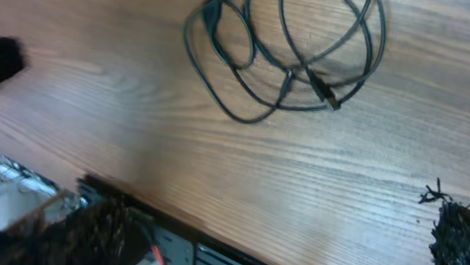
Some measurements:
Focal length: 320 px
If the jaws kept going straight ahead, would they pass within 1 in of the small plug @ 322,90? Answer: No.
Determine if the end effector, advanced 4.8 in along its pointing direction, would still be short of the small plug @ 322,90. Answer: Yes.
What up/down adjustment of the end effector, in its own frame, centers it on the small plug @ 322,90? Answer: Down by 1.8 in.
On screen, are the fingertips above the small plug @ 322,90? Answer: No.
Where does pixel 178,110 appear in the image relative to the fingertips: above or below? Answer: Above.
